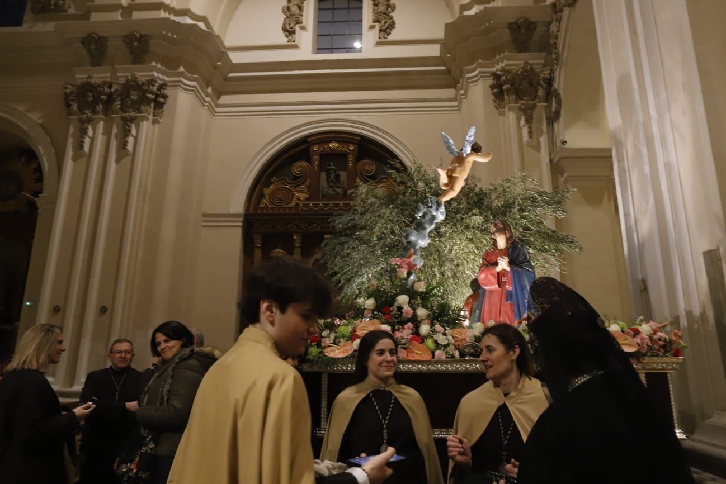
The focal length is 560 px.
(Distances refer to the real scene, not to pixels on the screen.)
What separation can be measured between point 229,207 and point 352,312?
5413 millimetres

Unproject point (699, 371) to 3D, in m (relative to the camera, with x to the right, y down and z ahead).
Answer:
(1.85, 0.71, 3.05)

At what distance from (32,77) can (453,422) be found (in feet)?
32.2

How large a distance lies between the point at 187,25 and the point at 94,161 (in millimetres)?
2626

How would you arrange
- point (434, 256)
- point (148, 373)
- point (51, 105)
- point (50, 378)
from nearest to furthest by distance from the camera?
point (148, 373) → point (434, 256) → point (50, 378) → point (51, 105)

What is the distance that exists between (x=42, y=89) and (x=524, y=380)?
10025 mm

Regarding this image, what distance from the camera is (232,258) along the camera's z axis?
30.5 ft

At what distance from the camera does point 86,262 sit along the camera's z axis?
842cm

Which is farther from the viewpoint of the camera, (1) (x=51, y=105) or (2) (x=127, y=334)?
(1) (x=51, y=105)

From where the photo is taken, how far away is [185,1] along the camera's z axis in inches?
376

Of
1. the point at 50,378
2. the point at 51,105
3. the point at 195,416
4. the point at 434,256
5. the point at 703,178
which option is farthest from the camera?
the point at 51,105

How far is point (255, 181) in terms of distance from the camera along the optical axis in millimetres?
9928

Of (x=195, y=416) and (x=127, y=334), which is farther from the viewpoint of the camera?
(x=127, y=334)

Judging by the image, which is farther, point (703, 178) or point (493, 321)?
point (493, 321)

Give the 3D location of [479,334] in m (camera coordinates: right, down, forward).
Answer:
(0.81, 0.64, 3.88)

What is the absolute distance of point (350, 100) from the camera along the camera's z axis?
10.1 metres

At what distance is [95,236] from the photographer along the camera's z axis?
27.9 ft

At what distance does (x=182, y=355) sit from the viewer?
3187 millimetres

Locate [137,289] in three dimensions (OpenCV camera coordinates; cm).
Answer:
(-331, 69, 828)

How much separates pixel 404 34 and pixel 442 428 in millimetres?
8590

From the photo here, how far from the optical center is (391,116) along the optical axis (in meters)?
9.93

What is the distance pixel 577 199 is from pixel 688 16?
5.25 meters

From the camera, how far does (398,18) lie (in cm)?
1063
